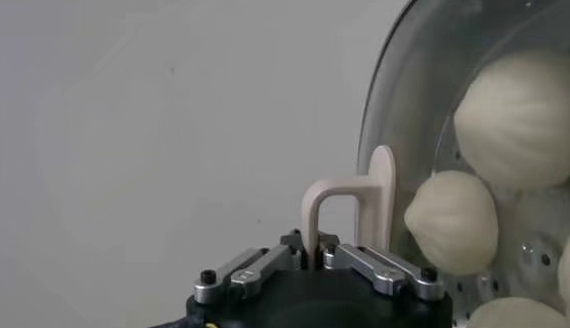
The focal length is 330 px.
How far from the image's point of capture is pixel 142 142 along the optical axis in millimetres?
510

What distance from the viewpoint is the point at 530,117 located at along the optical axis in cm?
16.0

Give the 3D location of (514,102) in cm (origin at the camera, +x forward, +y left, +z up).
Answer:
(16.4, -11.6, 3.1)

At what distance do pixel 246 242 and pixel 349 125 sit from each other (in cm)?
24.6

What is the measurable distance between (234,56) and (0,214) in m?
0.435

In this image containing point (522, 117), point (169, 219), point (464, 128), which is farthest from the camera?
point (169, 219)

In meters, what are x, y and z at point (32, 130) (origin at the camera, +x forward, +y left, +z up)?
(0.505, 0.382, 0.051)

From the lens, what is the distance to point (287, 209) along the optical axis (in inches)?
20.77

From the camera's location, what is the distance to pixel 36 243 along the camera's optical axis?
1.716 ft

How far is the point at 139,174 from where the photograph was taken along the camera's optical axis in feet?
1.690

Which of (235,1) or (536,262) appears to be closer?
(536,262)

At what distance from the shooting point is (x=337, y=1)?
48.9cm

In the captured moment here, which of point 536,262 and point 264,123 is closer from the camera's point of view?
point 536,262

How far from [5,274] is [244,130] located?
0.439 metres

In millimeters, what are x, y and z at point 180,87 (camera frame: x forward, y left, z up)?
(501, 157, 115)

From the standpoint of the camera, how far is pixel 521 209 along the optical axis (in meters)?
0.203

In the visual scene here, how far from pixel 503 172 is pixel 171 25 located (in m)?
0.472

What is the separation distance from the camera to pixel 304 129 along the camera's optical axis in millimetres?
514

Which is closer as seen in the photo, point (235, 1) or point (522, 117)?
point (522, 117)

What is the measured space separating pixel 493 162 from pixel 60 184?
571mm

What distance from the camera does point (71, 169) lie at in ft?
1.682

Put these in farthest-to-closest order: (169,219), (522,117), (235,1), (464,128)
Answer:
1. (169,219)
2. (235,1)
3. (464,128)
4. (522,117)

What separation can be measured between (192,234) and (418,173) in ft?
1.208
